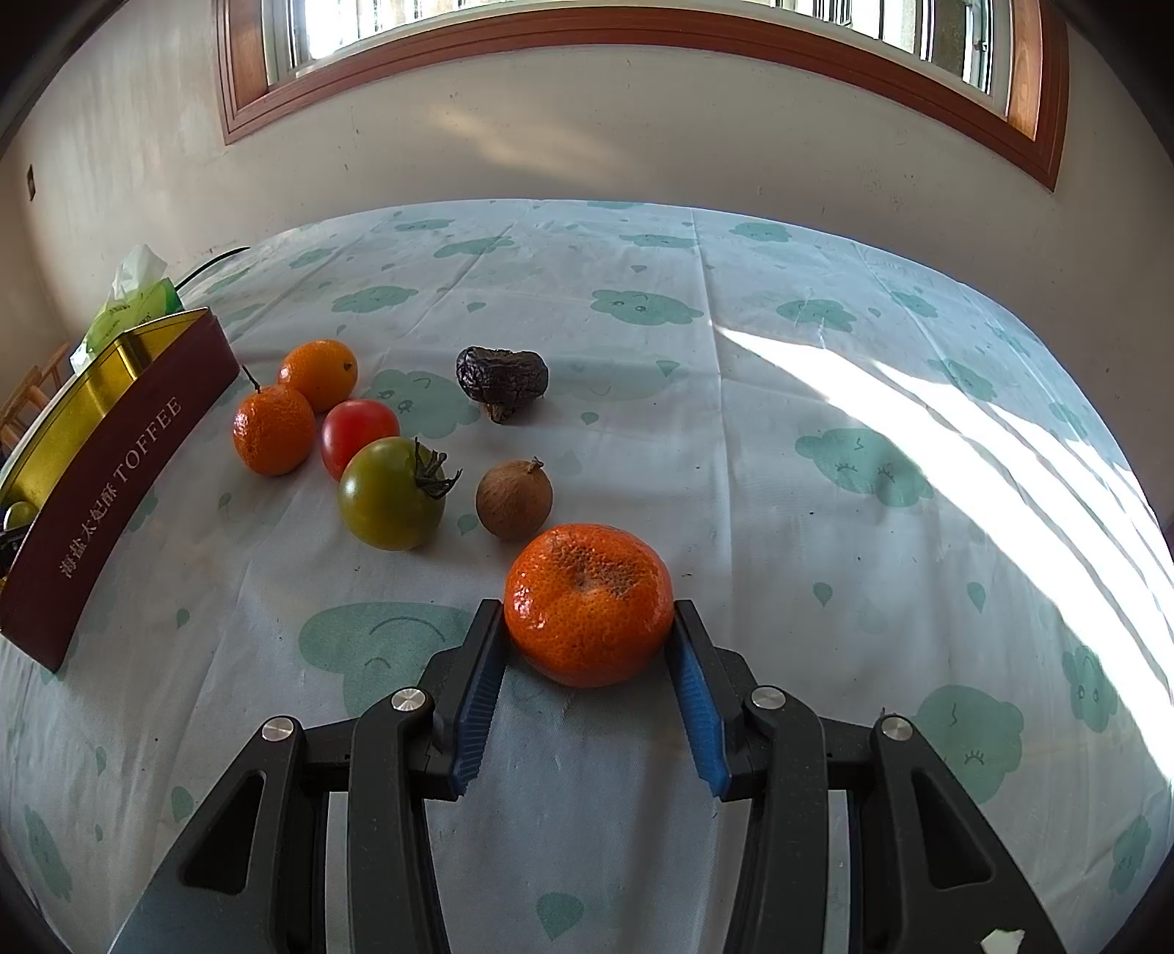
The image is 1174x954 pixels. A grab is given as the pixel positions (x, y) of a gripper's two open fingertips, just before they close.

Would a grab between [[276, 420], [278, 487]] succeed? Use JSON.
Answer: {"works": true}

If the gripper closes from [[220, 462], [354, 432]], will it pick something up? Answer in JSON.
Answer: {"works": true}

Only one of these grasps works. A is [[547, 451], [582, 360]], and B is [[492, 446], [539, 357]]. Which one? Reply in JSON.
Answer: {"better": "B", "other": "slips"}

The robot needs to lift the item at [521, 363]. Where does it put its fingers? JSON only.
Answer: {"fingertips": [[425, 393], [591, 398]]}

